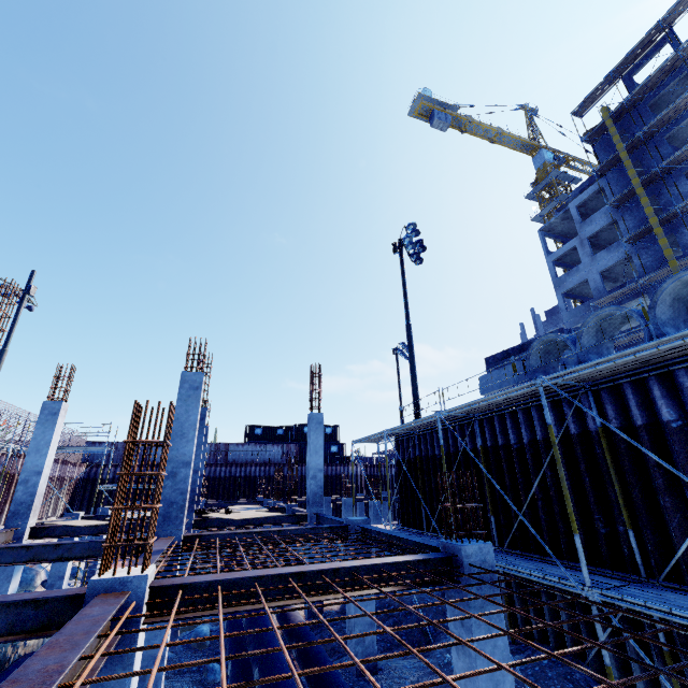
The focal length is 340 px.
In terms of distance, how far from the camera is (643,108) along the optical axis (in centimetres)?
3022

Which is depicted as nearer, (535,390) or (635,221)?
(535,390)

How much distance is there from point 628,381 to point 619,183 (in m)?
34.3

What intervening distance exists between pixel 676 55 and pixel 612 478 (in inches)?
1498

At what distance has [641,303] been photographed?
758 cm

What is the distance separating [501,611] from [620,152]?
38.8m

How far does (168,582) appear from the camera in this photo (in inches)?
169

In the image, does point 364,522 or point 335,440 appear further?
point 335,440

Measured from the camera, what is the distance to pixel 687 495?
6402mm

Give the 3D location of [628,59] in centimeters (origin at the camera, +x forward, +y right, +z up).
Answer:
(3080, 2546, 2546)

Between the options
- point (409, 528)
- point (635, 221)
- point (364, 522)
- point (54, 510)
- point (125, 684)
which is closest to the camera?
point (125, 684)

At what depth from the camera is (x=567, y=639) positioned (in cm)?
810

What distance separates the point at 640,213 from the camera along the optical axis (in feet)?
97.0

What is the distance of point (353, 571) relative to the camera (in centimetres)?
505

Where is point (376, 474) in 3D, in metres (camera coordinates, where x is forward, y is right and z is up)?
(45.00, 4.29, -17.09)

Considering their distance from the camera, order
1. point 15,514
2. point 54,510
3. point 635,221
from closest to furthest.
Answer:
1. point 15,514
2. point 54,510
3. point 635,221

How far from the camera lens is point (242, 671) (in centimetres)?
758

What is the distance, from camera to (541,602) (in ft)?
12.0

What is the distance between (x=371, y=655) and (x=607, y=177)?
41.4m

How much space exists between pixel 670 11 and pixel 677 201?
1555 cm

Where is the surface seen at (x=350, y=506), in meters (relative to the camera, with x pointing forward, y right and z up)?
(24.38, 0.50, -11.54)

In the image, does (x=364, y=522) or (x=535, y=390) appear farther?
(x=364, y=522)

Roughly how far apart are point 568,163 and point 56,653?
75.3m
